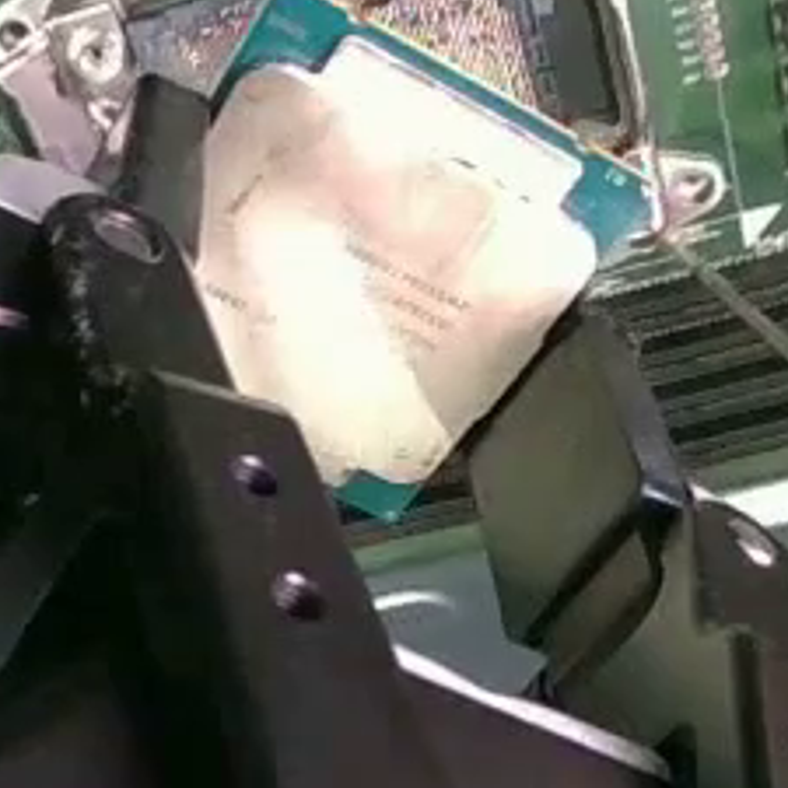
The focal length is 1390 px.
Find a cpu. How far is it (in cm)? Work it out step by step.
Pixel: (383, 253)
Edge pixels: (203, 157), (528, 358)
Span in the image = √((528 - 203)² + (358 - 157)²) = 382 px
Physical span ≈ 4.3 cm
Depth = focal length × physical span / span in the image = 1390 × 4.3 / 382 = 15.6 cm
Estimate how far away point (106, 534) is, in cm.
9.1
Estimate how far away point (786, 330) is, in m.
0.23
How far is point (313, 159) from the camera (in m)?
0.14
